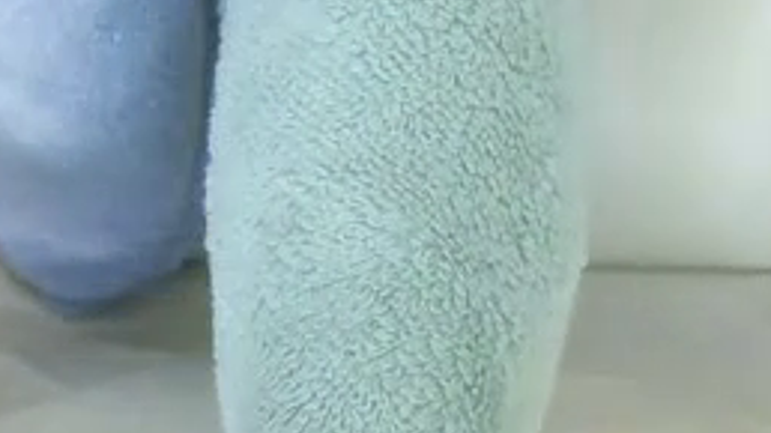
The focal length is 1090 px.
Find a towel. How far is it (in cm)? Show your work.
Location: (392, 108)
Opposite edges: (210, 203), (581, 203)
Size in pixels = 581 - 210 = 371 px
Physical size ≈ 4.8 cm
Depth = focal length · physical size / size in pixels = 1090 · 4.8 / 371 = 14.1 cm
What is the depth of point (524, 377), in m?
0.128
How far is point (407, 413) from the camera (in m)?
0.114
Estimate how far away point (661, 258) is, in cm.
33.3
